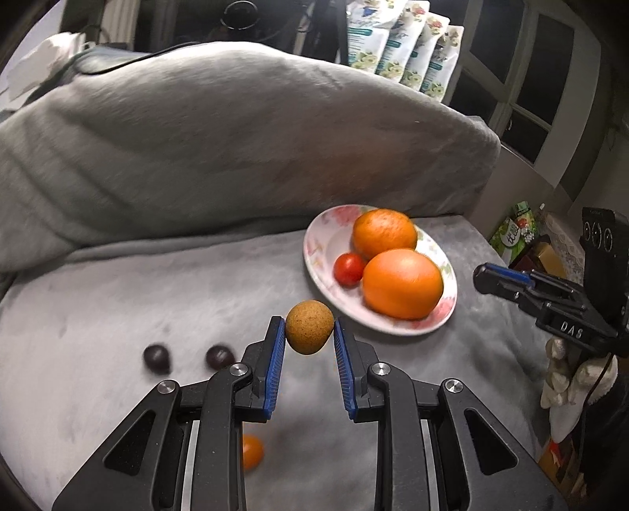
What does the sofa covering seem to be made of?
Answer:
It seems to be made of soft grey fabric.
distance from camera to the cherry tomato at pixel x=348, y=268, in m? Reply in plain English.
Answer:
Maybe 0.227 metres.
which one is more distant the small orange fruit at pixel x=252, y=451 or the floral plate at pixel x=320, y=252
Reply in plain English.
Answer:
The floral plate, by depth.
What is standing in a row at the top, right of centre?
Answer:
White packaged pouches
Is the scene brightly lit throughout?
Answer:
No, the edges are darker
